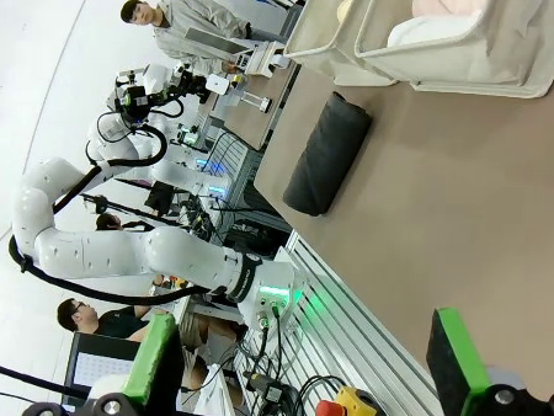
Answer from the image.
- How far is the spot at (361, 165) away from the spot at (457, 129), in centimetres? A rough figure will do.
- 22 cm
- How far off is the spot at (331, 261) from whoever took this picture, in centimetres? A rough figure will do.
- 73 cm
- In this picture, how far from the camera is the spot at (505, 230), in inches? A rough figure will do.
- 17 in
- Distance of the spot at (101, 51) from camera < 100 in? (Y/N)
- N
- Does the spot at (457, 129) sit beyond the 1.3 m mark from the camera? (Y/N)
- N
